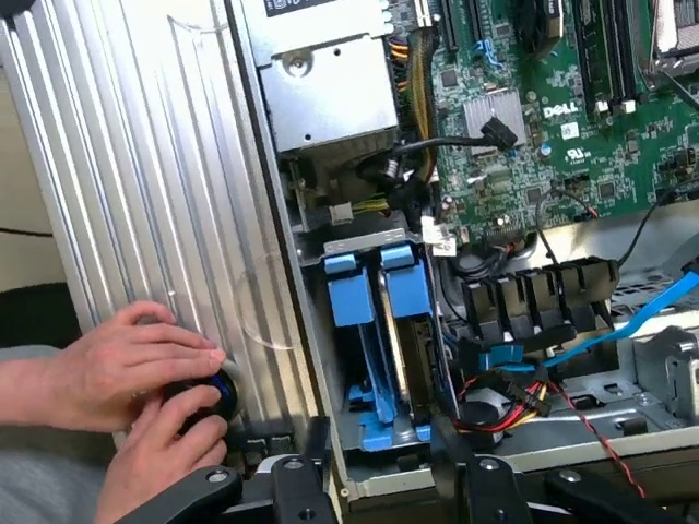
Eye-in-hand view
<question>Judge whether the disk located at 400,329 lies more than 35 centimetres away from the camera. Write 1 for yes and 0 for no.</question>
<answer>0</answer>
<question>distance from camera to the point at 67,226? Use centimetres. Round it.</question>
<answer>42 centimetres</answer>
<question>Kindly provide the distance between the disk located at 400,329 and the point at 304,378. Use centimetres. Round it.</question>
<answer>20 centimetres</answer>
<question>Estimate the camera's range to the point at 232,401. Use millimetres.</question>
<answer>398 millimetres</answer>
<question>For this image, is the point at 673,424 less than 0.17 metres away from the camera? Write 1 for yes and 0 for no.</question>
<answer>0</answer>
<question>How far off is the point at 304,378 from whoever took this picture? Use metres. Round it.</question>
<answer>0.42 metres</answer>
